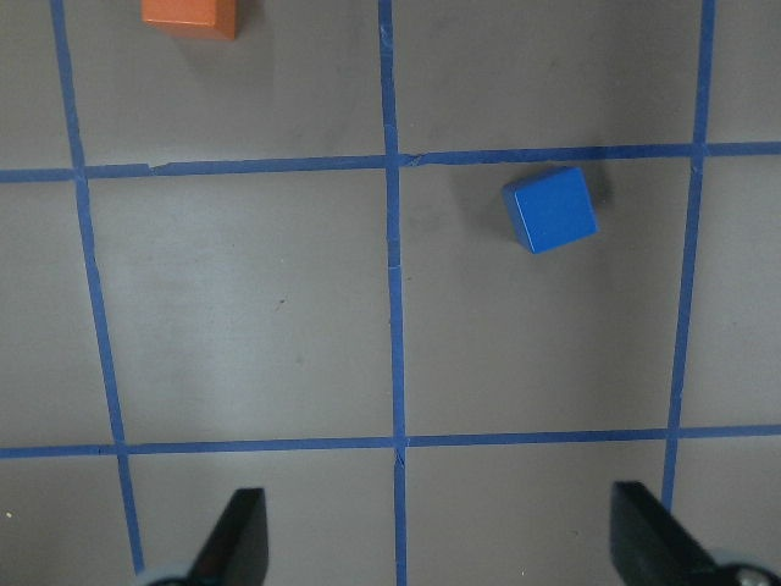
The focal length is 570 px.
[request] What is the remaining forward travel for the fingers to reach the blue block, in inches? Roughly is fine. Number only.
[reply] 10
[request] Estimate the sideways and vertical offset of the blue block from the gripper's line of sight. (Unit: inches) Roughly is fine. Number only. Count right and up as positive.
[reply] [+4, +4]
